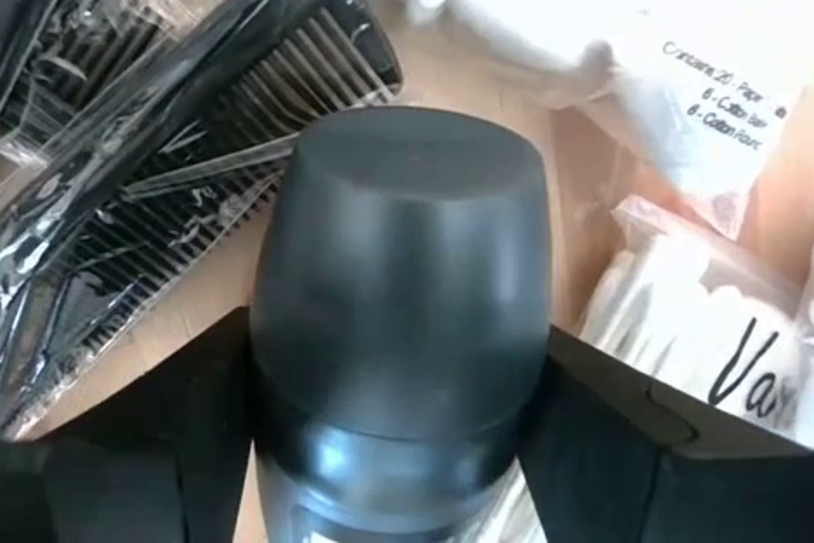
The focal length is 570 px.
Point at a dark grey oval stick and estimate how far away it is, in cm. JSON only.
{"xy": [398, 294], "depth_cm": 6.7}
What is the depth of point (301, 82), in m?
0.09
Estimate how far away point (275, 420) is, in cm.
8.1
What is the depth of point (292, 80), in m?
0.09
